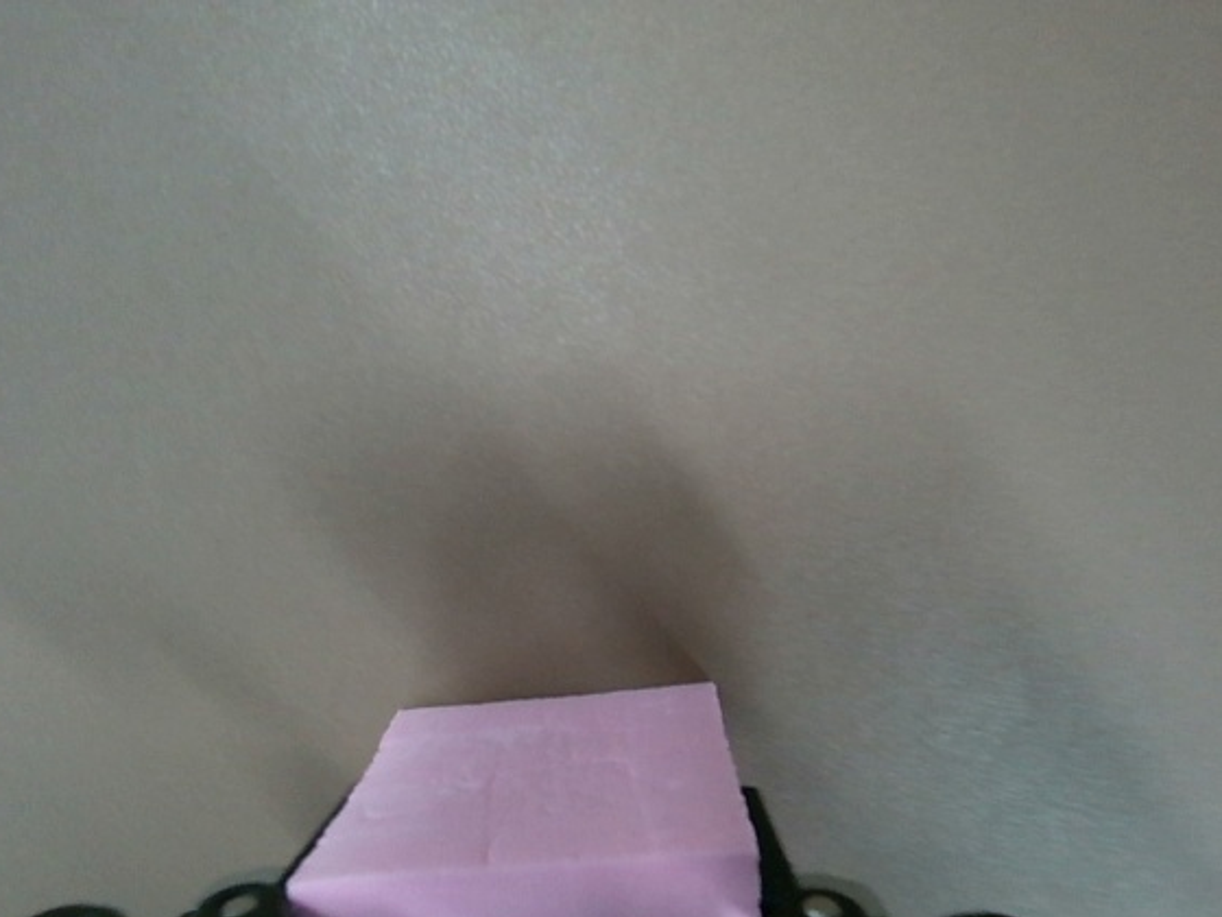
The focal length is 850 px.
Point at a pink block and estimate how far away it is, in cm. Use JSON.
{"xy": [535, 878], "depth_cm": 11.4}
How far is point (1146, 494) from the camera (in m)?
0.157
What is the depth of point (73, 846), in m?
0.178
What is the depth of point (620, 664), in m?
0.166
